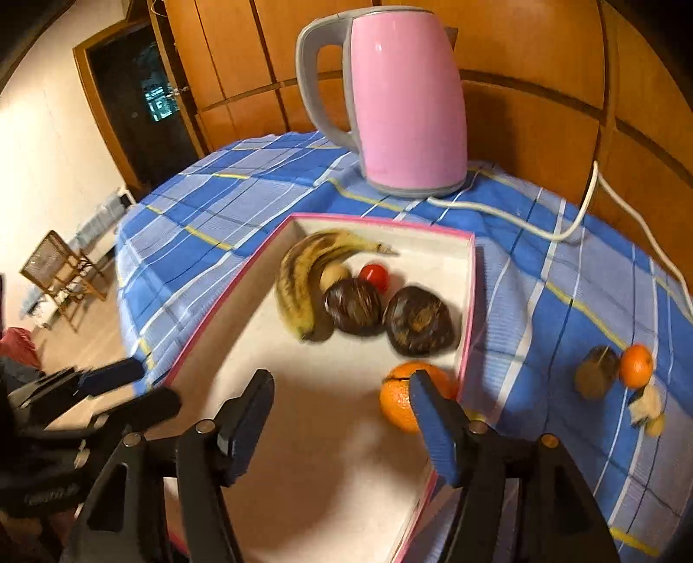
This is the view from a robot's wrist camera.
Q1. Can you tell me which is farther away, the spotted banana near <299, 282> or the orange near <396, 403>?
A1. the spotted banana

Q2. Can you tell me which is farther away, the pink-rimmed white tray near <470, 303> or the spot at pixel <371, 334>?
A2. the spot at pixel <371, 334>

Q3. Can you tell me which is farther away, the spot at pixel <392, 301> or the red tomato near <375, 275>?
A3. the red tomato near <375, 275>

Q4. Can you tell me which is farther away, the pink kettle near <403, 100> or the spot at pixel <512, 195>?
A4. the spot at pixel <512, 195>

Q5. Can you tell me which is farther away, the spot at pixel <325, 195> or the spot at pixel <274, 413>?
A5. the spot at pixel <325, 195>

